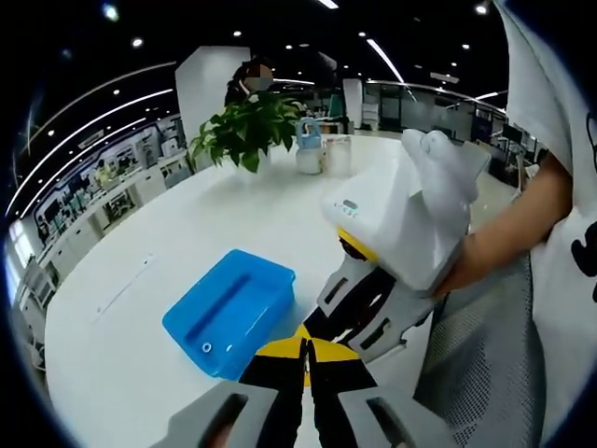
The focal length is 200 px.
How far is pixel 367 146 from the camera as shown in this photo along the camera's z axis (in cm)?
103.9

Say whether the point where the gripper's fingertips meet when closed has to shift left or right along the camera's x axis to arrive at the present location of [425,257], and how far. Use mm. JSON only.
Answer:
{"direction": "right", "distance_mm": 49}

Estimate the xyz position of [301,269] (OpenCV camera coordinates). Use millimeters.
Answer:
(-12, 50, 329)

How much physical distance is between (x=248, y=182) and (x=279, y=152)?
0.439 meters

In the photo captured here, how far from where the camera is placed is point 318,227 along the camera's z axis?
0.420m

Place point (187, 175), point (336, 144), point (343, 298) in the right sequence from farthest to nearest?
point (187, 175), point (336, 144), point (343, 298)

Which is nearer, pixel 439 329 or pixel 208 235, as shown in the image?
pixel 439 329

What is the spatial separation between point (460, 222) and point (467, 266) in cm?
6.0

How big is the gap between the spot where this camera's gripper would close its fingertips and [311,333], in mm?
41

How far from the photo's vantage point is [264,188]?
0.626 metres

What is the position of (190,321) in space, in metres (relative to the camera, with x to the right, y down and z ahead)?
(-0.172, 0.119, 0.232)

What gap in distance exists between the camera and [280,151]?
1.033m

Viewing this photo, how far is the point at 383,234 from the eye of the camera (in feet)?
0.245

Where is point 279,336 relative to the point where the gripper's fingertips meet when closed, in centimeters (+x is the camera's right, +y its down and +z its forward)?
(-4.2, 6.8, 11.9)

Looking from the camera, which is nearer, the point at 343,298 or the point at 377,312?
the point at 377,312

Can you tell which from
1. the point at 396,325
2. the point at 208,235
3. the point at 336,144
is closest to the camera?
the point at 396,325

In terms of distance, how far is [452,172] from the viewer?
0.066m

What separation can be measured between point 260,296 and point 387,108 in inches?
228.98

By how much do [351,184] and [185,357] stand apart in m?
0.298

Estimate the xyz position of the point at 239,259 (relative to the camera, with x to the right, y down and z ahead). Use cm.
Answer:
(-11.0, 3.2, 29.9)

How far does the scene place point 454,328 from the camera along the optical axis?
18.9cm

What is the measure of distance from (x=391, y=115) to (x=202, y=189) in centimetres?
552.6

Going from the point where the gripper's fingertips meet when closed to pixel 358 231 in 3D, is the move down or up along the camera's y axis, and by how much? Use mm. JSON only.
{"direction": "up", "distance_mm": 62}

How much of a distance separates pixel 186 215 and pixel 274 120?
40.3 cm

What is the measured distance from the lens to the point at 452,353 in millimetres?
163

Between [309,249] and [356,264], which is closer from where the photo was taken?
[356,264]

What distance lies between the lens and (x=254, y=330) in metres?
0.201
